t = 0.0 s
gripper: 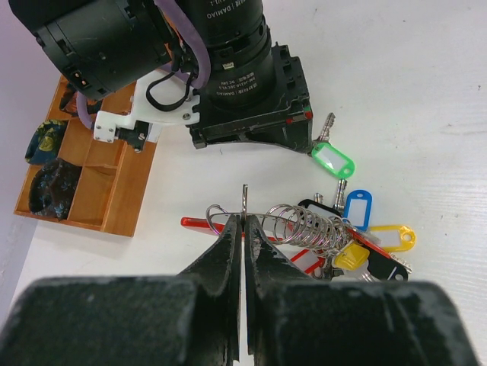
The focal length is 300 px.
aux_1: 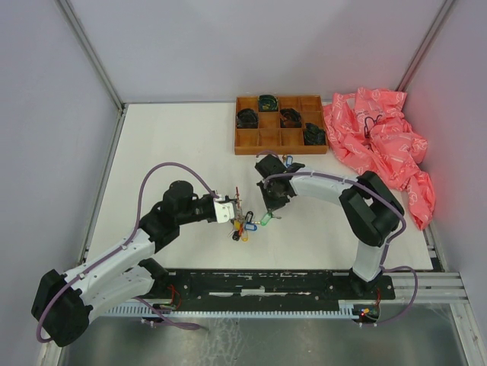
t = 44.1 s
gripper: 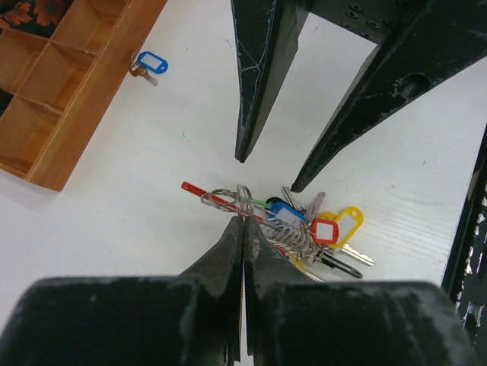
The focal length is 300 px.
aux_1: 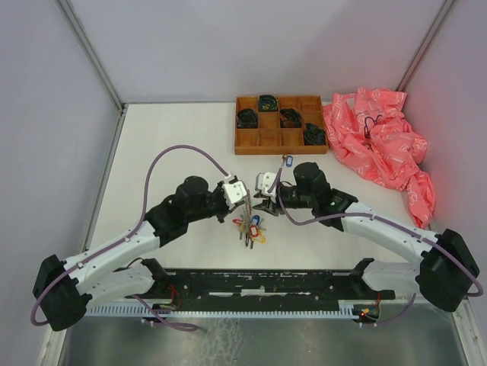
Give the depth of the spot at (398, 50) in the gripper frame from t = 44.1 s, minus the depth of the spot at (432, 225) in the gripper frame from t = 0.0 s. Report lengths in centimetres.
-16.3 centimetres

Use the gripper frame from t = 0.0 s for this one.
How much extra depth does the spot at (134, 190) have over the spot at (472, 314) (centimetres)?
19.4 centimetres

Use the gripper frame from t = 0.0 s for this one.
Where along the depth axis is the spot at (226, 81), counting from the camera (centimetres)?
19.9 centimetres

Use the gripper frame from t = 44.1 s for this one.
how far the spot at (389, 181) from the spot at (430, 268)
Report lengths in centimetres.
8.9 centimetres

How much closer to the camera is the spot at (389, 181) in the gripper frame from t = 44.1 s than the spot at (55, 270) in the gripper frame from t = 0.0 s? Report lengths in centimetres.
17.4 centimetres

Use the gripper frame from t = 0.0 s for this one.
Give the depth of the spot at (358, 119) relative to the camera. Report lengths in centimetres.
29.7 centimetres

